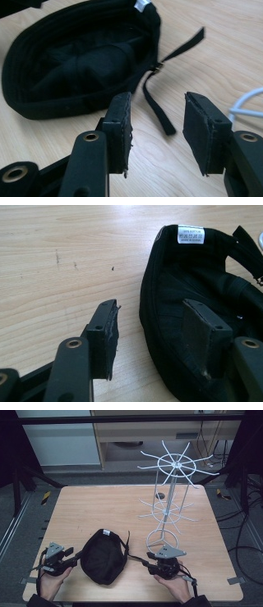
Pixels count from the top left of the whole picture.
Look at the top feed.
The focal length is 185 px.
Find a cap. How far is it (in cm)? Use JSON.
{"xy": [77, 65], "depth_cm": 20.1}
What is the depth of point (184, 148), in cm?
17.1
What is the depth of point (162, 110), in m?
0.199
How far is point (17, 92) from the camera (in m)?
0.210
